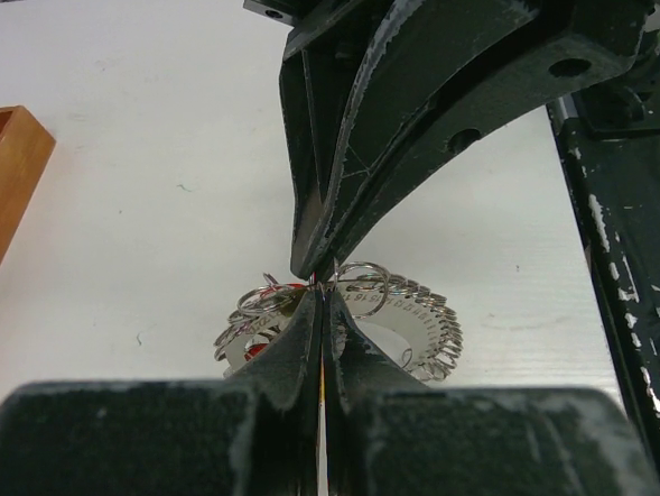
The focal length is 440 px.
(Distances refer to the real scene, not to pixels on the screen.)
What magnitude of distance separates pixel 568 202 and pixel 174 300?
29.4 centimetres

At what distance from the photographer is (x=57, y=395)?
3.3cm

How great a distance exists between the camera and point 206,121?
1.364 ft

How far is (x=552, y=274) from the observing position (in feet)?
0.937

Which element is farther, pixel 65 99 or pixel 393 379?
pixel 65 99

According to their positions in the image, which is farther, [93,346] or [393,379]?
[93,346]

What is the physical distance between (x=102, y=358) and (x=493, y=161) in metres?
0.323

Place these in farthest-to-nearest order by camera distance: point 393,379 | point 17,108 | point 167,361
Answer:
point 17,108 → point 167,361 → point 393,379

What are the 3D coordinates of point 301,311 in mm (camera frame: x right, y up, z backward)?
(-8, -18, -122)

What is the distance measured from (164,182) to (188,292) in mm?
117

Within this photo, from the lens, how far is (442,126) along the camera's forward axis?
0.362ft

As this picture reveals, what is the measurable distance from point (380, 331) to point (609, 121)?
9.45 inches

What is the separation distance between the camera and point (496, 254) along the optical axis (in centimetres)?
29.9

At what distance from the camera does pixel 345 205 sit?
0.432ft

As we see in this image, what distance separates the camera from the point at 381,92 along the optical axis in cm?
9.9

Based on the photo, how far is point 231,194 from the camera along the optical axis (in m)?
0.363

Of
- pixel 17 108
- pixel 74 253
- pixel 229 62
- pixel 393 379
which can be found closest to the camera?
pixel 393 379

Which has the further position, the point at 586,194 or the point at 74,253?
the point at 74,253

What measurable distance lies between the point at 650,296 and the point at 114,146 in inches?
17.75

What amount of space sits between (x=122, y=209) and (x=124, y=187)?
0.024 metres

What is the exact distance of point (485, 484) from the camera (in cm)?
2.9

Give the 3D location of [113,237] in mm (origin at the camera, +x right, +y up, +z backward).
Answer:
(-179, 9, -359)

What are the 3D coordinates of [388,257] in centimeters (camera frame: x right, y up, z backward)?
(4.1, -0.7, -31.0)
